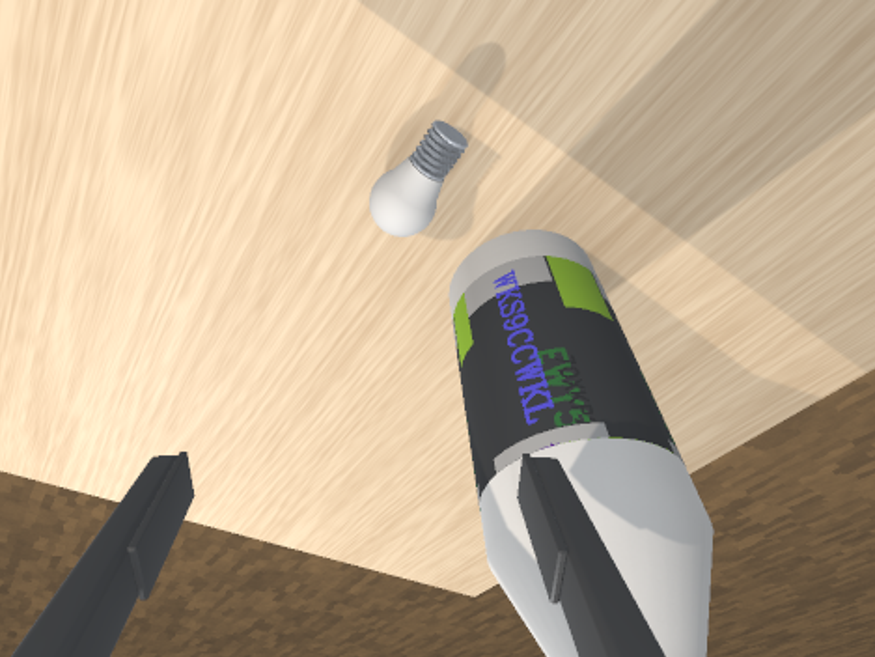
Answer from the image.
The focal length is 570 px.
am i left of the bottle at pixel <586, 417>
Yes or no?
yes
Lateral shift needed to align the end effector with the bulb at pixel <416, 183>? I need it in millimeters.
right by 14 millimeters
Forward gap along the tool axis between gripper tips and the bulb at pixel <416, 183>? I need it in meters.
~0.078 meters
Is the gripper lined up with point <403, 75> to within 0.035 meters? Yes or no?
no
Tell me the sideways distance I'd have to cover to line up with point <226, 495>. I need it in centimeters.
left by 7.8 centimeters
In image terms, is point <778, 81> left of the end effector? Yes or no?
no
